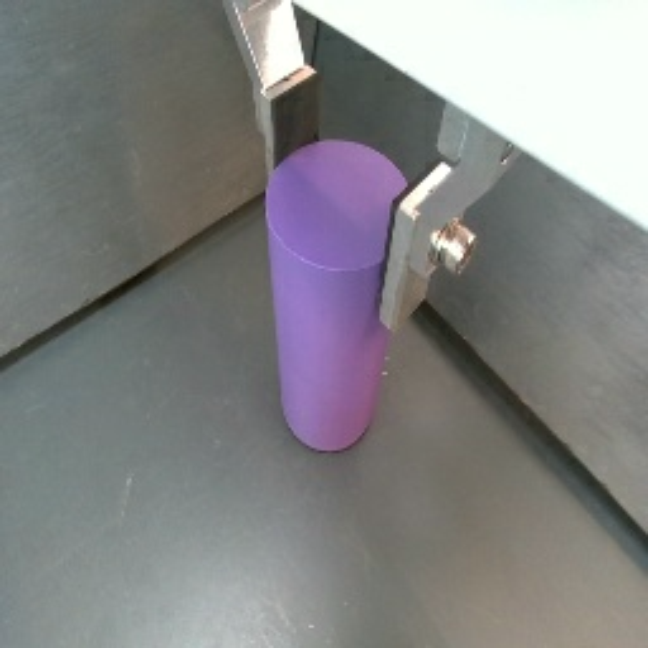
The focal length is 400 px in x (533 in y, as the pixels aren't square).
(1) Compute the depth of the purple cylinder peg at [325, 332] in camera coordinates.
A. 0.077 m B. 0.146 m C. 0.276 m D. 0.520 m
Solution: B
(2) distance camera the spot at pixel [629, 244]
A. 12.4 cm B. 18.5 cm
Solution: B
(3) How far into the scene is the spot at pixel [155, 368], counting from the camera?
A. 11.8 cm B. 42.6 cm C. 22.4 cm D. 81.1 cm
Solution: C
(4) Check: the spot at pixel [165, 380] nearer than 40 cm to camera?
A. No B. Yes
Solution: B
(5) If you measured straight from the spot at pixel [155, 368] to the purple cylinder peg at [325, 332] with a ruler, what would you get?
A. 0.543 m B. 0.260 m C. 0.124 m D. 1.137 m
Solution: C
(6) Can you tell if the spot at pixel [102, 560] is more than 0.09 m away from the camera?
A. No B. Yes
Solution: B
